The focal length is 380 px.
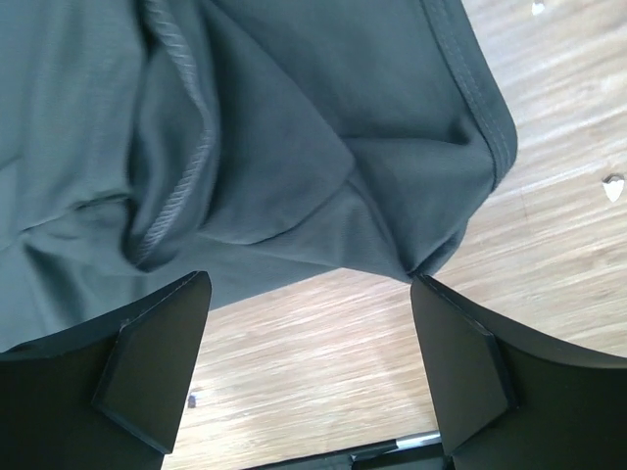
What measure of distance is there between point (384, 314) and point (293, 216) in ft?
0.293

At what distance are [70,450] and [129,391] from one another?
1.7 cm

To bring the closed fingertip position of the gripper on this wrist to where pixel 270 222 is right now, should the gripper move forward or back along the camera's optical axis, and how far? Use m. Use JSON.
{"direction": "forward", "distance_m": 0.023}

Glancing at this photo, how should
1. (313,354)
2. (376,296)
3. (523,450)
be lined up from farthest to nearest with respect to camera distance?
1. (313,354)
2. (376,296)
3. (523,450)

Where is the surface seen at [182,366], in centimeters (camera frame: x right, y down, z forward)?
(-4.1, 4.1, 11.8)

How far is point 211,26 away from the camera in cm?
14.8

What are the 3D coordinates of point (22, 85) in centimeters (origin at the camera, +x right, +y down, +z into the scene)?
(-12.9, -6.6, 16.8)

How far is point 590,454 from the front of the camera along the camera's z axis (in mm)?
57

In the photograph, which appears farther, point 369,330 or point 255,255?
point 369,330

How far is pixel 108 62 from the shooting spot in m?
0.153

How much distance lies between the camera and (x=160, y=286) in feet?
0.691

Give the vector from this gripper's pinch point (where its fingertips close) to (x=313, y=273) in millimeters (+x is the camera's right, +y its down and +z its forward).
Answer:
(2, 3, 53)

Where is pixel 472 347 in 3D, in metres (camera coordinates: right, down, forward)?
(0.037, 0.027, 0.090)

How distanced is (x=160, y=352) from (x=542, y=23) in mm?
174

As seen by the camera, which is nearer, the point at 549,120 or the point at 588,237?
the point at 549,120

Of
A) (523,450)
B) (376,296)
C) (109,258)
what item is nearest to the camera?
(523,450)

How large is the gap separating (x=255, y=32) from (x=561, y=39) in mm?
119

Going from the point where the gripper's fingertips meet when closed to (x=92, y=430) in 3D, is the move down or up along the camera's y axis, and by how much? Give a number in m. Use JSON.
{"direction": "down", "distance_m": 0.019}

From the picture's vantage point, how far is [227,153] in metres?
0.167

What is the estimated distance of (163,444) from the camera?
0.104 m

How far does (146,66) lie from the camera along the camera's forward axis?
156 millimetres

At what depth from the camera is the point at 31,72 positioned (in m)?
0.163

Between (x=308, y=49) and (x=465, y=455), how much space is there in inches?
5.82

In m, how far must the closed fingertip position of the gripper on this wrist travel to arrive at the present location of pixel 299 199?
0.038

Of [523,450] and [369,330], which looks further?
[369,330]

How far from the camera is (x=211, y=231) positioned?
17.7cm

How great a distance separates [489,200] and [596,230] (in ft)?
0.186
